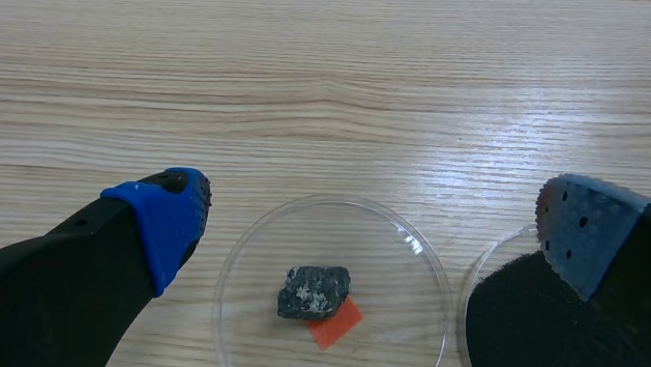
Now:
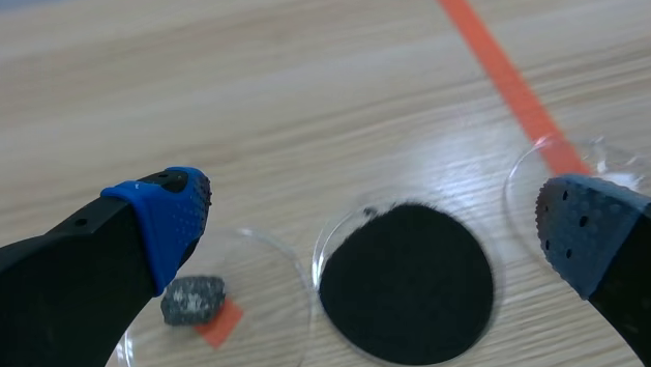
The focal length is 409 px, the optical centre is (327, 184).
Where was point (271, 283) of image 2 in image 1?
[402, 291]
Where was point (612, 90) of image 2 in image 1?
out of view
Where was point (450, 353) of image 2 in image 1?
out of view
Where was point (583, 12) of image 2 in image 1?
out of view
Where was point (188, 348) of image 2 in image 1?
[291, 338]
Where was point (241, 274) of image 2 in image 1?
[368, 267]
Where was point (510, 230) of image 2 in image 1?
out of view
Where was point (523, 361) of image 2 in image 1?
out of view
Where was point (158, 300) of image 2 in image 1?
[266, 267]
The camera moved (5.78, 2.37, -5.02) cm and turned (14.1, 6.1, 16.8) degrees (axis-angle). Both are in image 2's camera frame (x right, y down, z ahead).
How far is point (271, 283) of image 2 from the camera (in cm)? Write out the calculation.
In image 1: (402, 291)
Lens distortion: small
With the camera's turn undone = (402, 291) rotated by (-14.1, -6.1, -16.8) degrees = (408, 381)
Shift in x = 408 − 271 = 137 px
Pixels from centre = 408 − 327 = 81 px
Depth = (focal length × move right − pixels from centre × move ahead) ÷ shift = (409 × 5.78 − 81 × (-5.02)) ÷ 137 = (2364.02 − (-406.62)) ÷ 137 = 2770.64 ÷ 137 = 20.2 cm
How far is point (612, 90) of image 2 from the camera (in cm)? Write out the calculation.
In image 1: out of view, so can't triangulate
Depth ≈ 25.5 cm
